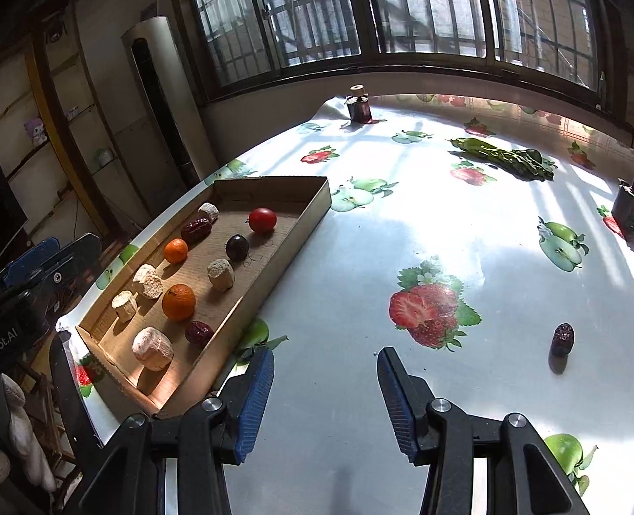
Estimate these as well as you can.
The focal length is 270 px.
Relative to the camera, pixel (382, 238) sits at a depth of 26.2 cm.
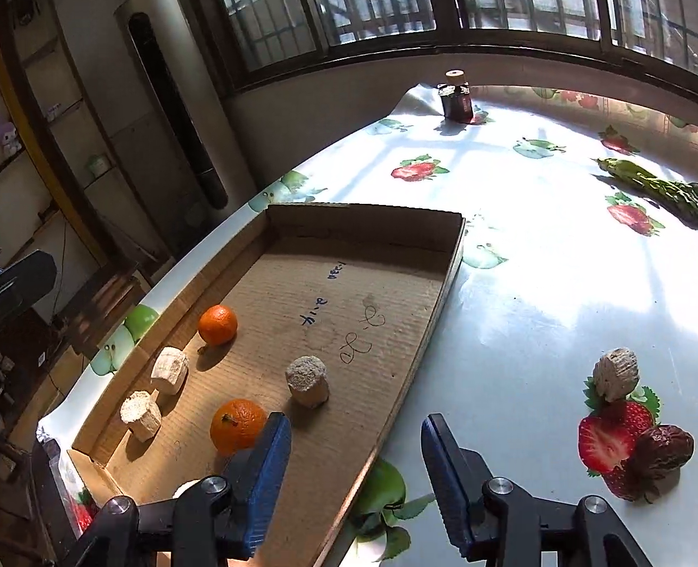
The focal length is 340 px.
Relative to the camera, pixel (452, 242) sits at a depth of 25.1 cm.
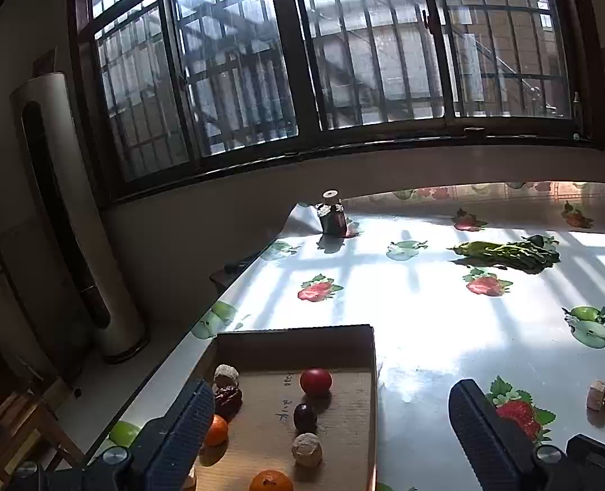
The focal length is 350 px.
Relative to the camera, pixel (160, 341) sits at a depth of 192.0 cm.
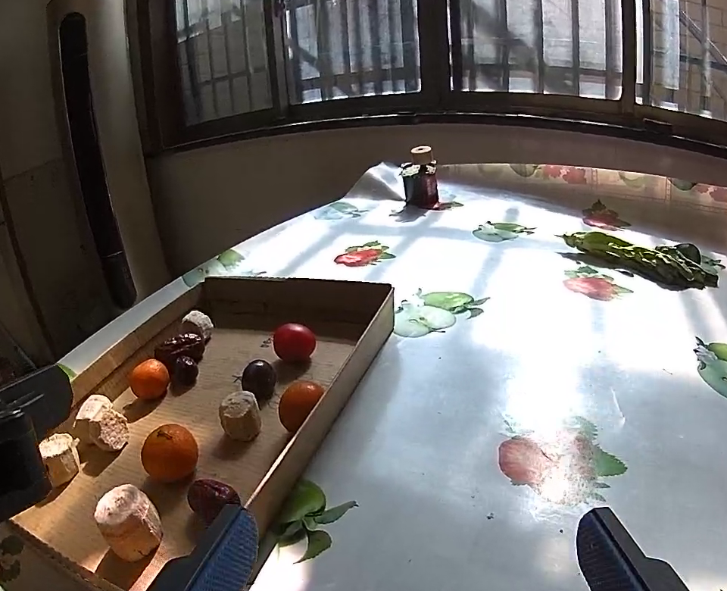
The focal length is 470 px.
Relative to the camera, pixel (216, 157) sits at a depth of 178.3 cm.
